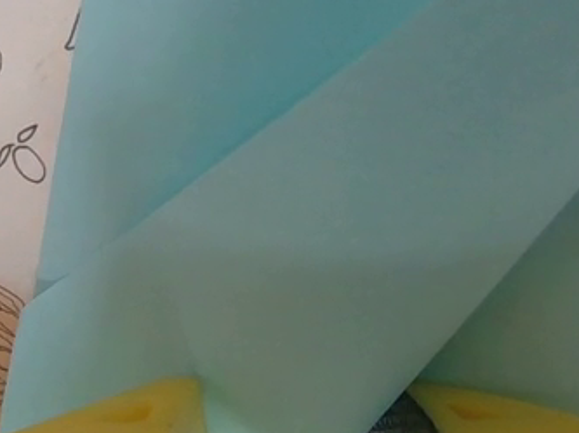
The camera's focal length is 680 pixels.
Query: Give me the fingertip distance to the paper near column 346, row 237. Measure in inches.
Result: 1.2 inches.
